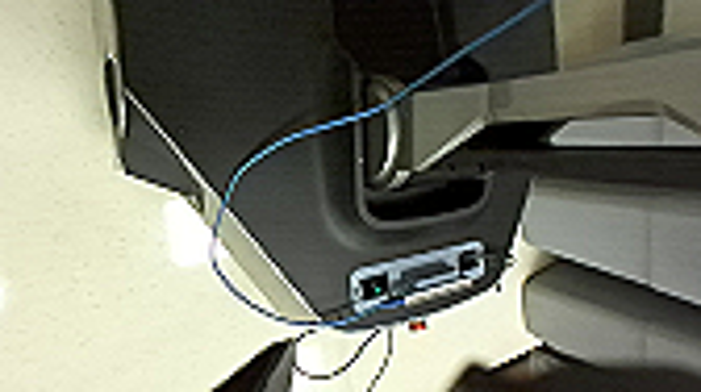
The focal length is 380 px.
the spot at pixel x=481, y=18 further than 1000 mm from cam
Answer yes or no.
no
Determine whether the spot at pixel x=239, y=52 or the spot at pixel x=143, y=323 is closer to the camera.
the spot at pixel x=239, y=52
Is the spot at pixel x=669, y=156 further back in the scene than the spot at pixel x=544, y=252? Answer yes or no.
no
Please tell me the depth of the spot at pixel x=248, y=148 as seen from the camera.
395 mm
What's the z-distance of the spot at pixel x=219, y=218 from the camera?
384 mm
